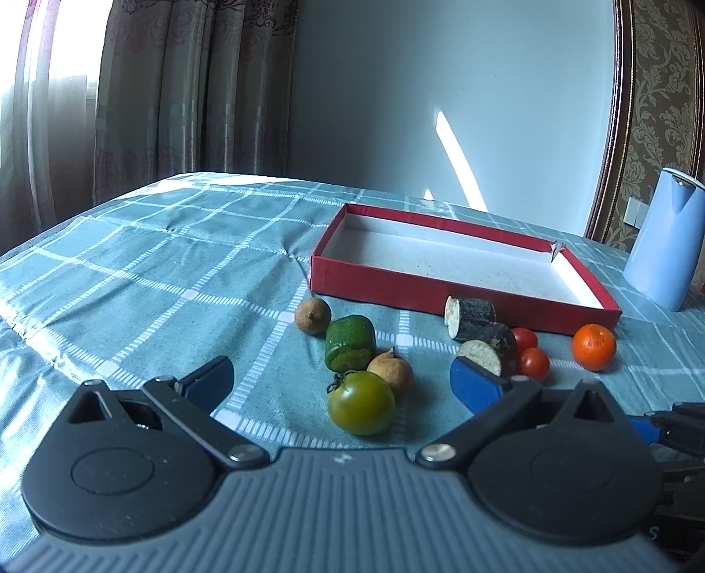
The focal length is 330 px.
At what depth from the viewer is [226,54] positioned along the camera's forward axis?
818mm

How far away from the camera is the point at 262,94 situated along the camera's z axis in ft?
3.553

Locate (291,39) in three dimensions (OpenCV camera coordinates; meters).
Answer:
(-0.207, -0.983, 1.073)

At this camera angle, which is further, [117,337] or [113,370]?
[117,337]

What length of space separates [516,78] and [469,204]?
504 mm

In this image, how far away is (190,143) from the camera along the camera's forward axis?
33.34 inches

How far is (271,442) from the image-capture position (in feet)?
0.485

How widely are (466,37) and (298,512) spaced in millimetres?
1281

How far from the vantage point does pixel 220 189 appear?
546 millimetres

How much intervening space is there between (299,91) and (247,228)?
3.467ft

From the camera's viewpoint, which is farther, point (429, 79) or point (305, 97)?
point (305, 97)

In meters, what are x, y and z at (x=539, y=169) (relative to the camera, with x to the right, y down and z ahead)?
(0.673, -0.374, 0.931)

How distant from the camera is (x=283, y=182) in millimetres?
644

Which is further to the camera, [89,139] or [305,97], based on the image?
[305,97]

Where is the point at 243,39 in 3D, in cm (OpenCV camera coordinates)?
(-36.3, -87.9, 93.1)

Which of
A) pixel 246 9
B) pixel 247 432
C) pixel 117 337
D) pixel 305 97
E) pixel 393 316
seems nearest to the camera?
pixel 247 432

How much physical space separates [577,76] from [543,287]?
0.963m

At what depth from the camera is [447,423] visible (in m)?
0.172

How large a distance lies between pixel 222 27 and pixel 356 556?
45.94 inches

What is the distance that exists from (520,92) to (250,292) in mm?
1106

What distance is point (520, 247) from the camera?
1.350ft

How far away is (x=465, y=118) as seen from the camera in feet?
3.234

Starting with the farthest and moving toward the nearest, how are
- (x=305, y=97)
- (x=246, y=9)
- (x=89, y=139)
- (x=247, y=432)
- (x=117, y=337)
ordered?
(x=305, y=97) > (x=246, y=9) > (x=89, y=139) > (x=117, y=337) > (x=247, y=432)
